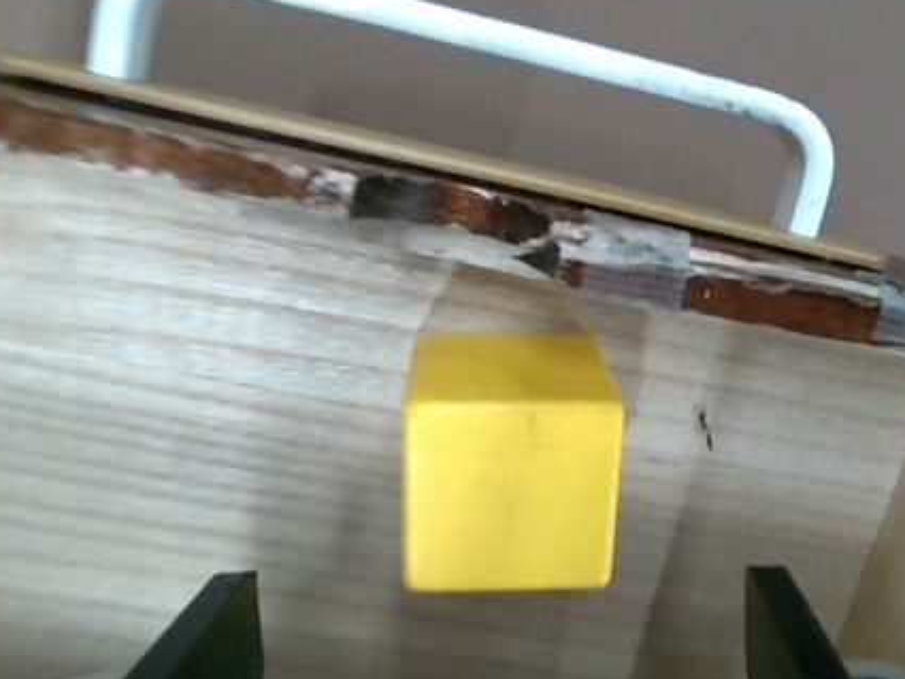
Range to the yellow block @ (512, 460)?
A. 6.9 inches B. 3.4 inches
A. 6.9 inches
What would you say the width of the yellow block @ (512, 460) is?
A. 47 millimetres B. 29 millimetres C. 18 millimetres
A. 47 millimetres
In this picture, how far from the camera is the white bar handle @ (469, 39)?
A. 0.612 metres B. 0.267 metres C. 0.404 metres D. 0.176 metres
D. 0.176 metres
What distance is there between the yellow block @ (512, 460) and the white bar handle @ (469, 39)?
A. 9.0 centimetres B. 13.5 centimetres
A. 9.0 centimetres
